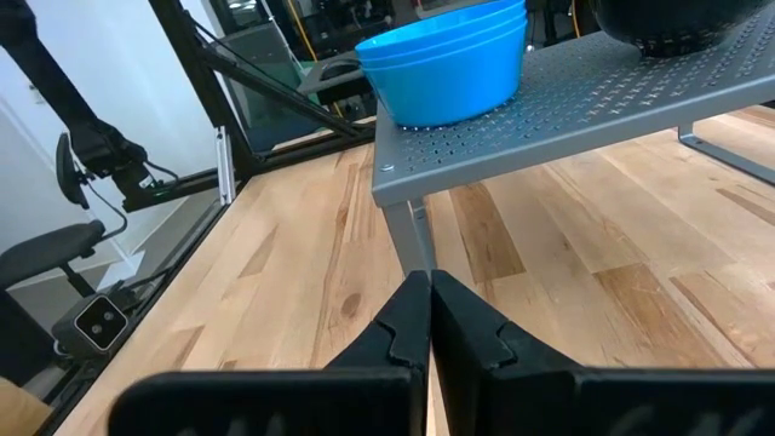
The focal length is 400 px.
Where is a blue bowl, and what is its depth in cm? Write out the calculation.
Position in the image: (440, 90)
Edges: (446, 54), (464, 118)
Size in the image = √((464 − 446)² + (118 − 54)²) = 66 px
Real size ≈ 4.3 cm
Depth = focal length × real size ÷ size in the image = 400 × 4.3 ÷ 66 = 26.1 cm
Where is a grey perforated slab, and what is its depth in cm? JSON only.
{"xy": [598, 97], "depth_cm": 23.6}
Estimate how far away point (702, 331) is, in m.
0.235
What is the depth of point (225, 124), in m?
0.719
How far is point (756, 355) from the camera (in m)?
0.215
